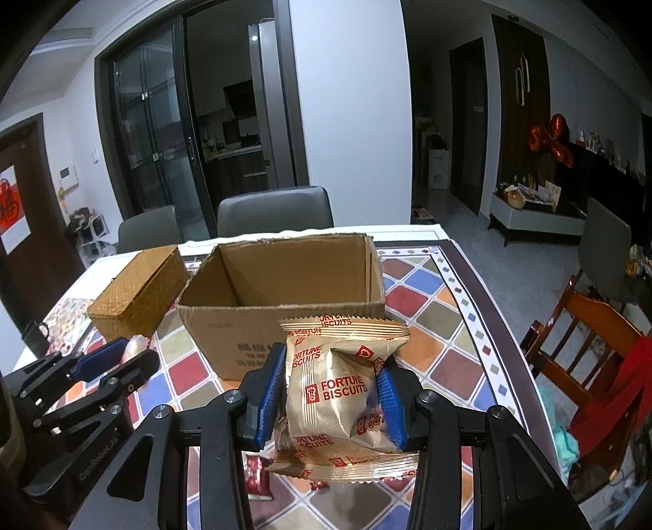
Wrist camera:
Prompt: Which one is more in the foreground, point (x=342, y=347) or point (x=399, y=204)?
Response: point (x=342, y=347)

Prompt: Which one is more in the foreground, point (x=418, y=284) or point (x=222, y=90)?
Response: point (x=418, y=284)

Prompt: Which one is more in the foreground, point (x=387, y=437) or point (x=252, y=129)?
Response: point (x=387, y=437)

Prompt: In this picture, how far from the camera is point (x=201, y=177)?
Response: around 142 centimeters

Prompt: Length of the straight line joining point (x=387, y=437) and point (x=201, y=177)?
Response: around 177 centimeters

